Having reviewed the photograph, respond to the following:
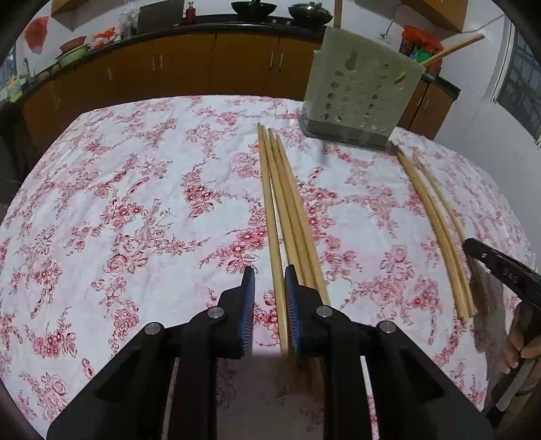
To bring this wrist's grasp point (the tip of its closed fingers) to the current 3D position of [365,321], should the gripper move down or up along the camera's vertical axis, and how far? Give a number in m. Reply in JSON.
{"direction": "down", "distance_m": 0.035}

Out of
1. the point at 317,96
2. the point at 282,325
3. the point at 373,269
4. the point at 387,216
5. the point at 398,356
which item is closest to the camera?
the point at 398,356

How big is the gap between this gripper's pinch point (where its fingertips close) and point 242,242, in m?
0.03

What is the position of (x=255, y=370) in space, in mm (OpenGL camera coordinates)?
(-8, -86, -96)

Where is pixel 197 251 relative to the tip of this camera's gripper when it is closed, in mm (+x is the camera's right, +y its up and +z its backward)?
(-49, 13, -6)

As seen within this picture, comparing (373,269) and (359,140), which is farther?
(359,140)

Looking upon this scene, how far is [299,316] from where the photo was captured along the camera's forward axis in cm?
7.0

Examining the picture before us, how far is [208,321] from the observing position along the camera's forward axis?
0.07m

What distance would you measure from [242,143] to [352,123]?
14.1 centimetres

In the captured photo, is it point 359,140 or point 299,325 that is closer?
point 299,325

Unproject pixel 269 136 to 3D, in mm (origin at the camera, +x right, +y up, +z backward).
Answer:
(-1, 99, -234)

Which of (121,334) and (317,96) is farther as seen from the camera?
(317,96)

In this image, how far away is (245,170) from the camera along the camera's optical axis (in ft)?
0.63

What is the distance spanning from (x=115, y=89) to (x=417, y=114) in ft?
7.76

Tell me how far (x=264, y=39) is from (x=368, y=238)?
1.31 meters

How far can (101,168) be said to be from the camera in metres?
0.17

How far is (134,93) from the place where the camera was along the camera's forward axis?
1.04 meters

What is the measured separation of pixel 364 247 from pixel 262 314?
96 mm

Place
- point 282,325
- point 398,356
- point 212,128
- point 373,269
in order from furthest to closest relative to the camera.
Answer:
1. point 212,128
2. point 373,269
3. point 282,325
4. point 398,356

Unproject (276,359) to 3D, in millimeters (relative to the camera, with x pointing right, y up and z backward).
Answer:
(4, -81, -102)

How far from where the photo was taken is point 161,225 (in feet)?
0.47

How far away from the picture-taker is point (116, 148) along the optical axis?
194 mm

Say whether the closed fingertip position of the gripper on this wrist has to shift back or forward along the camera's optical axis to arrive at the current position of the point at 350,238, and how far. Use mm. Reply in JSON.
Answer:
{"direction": "forward", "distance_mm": 30}

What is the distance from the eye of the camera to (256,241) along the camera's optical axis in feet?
0.49

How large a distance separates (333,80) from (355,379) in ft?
0.81

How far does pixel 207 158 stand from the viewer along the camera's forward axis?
196 mm

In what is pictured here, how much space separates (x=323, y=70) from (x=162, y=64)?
1352mm
